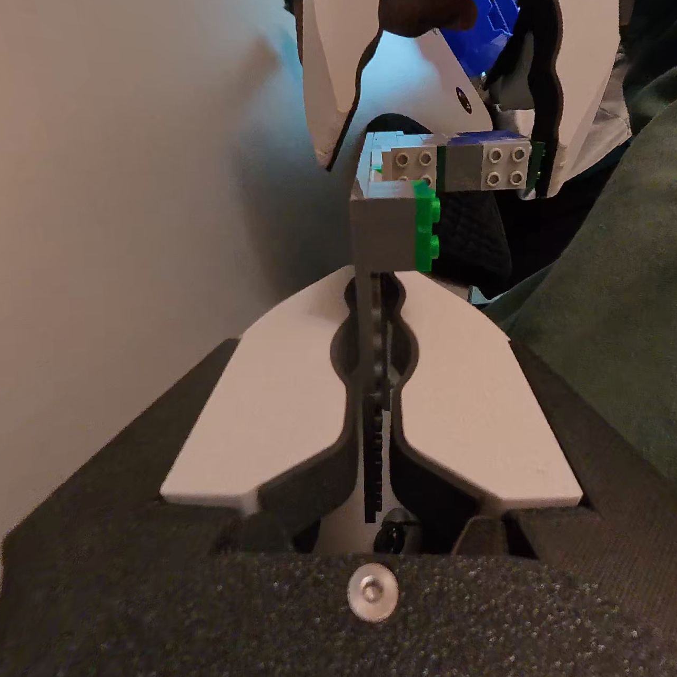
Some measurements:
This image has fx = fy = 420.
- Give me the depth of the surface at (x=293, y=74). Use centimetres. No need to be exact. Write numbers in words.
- Twenty-five centimetres
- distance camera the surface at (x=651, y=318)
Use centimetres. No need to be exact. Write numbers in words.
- Eighteen centimetres
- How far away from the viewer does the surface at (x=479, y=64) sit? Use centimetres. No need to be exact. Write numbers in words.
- Fifty-four centimetres
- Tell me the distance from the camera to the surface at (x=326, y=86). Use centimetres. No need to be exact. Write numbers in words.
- Thirteen centimetres
